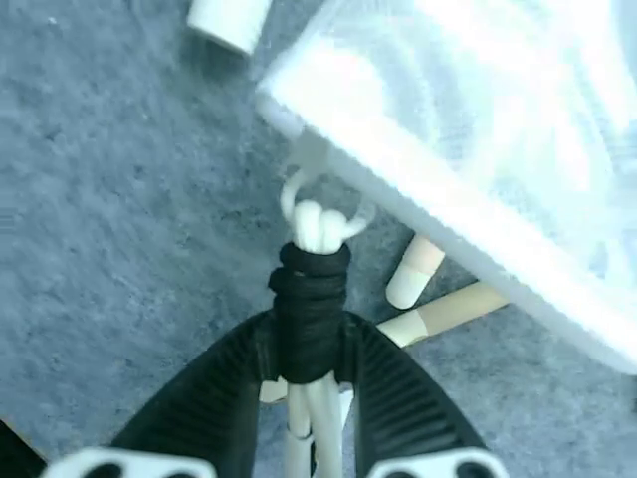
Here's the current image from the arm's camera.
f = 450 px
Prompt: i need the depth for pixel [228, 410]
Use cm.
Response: 8.9 centimeters from the camera.

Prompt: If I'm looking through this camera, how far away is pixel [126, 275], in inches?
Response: Maybe 6.1 inches.

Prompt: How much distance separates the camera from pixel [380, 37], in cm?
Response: Its depth is about 13.6 centimeters.

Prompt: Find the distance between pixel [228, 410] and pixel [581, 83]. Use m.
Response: ~0.142 meters

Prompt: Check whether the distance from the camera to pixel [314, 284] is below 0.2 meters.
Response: Yes.

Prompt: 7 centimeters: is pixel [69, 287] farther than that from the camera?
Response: Yes.

